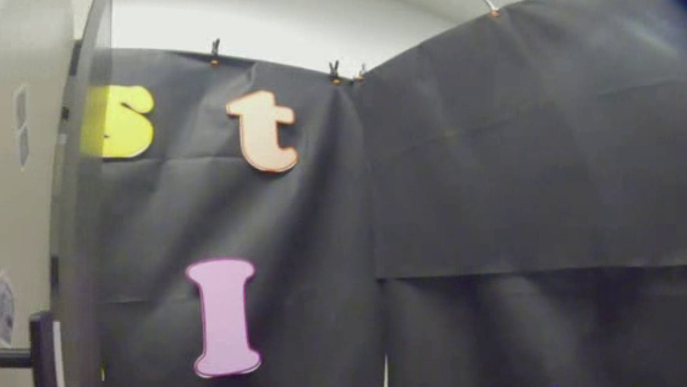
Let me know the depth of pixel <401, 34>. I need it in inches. 65.5 inches
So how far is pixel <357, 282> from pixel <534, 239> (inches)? 20.6 inches
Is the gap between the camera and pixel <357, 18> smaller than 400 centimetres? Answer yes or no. Yes
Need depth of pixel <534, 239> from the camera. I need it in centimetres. 75.3 centimetres
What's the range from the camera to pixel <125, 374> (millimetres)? 709 millimetres
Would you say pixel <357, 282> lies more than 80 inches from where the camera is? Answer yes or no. No
